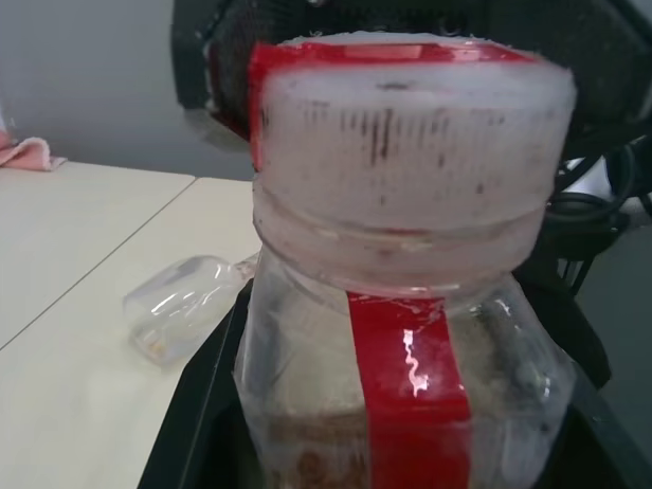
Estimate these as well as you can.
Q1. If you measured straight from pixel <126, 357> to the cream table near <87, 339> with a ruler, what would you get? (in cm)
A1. around 4.4cm

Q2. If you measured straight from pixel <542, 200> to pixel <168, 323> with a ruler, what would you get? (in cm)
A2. around 34.9cm

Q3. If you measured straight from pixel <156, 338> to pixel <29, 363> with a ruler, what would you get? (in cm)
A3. around 9.3cm

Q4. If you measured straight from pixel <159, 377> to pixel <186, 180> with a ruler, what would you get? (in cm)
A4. around 38.8cm

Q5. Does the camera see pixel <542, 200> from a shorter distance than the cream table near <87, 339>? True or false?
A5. true

